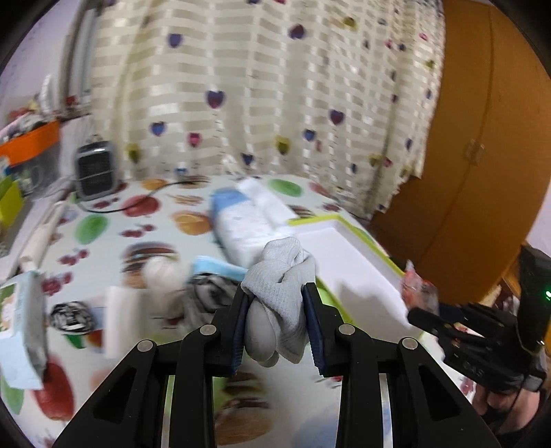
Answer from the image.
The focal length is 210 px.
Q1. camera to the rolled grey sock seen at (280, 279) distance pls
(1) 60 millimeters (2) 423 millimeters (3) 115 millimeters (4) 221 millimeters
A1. (3)

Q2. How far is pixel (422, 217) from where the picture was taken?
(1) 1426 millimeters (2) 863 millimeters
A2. (2)

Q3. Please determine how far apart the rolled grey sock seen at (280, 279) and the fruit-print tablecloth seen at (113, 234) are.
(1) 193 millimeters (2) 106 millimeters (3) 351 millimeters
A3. (3)

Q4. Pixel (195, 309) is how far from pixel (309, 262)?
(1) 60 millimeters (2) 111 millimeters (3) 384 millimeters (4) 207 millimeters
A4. (2)

